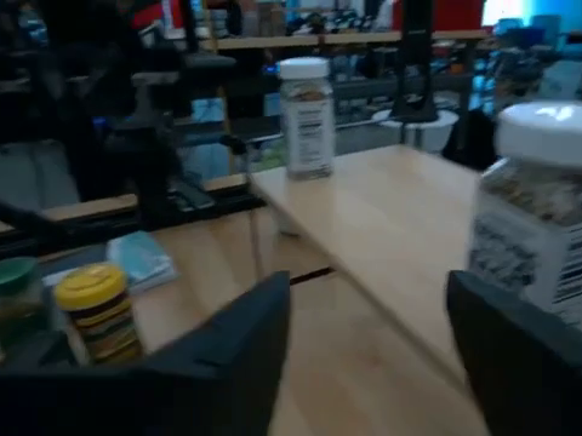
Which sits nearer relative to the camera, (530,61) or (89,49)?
(89,49)

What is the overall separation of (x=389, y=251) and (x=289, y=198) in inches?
4.73

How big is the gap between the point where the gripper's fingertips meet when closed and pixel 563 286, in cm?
8.0

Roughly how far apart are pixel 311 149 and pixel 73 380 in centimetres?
34.7

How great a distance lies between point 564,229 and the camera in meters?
0.12

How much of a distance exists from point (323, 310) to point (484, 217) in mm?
305

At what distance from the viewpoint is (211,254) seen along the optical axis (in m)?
0.56

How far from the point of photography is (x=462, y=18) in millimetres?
2293

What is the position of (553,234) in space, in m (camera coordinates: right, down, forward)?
(0.089, 0.006, 0.125)

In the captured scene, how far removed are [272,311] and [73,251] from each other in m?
0.59

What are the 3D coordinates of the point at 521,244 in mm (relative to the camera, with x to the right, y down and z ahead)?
(84, 9, 135)

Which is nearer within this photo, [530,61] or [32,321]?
[32,321]

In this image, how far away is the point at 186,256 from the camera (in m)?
0.56

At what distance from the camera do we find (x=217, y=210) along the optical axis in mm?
666

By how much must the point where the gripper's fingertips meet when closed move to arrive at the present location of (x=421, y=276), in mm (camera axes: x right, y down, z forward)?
(57, 17, 125)

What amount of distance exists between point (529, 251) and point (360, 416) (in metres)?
0.24

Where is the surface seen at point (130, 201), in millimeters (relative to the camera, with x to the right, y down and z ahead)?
(-272, -28, 704)

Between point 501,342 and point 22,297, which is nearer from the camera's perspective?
point 501,342

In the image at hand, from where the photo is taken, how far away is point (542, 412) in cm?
6.1

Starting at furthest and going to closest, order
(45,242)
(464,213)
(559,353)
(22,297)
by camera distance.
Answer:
(45,242) > (22,297) > (464,213) > (559,353)

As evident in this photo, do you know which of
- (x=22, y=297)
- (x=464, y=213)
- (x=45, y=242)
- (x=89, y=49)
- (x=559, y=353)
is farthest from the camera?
(x=45, y=242)

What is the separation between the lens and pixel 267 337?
0.266 feet

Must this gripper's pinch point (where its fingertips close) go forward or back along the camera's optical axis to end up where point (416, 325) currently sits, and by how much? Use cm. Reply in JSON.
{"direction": "forward", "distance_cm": 9.0}

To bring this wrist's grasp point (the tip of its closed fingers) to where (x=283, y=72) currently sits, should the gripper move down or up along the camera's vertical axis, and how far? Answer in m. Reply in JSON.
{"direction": "up", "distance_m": 0.149}

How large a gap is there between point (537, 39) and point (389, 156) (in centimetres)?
443.9

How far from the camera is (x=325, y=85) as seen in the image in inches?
14.03

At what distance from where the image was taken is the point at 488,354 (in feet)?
0.26
